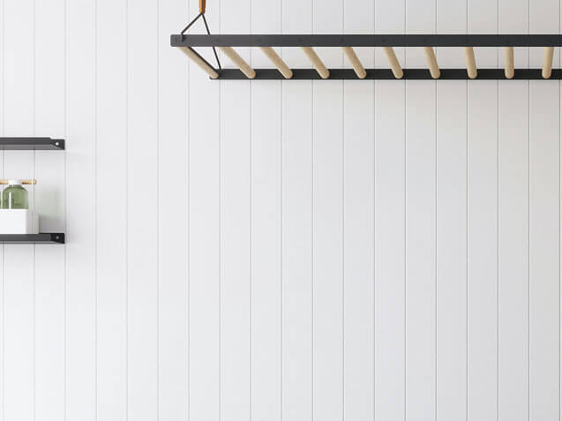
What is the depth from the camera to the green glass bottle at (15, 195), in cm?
299.2
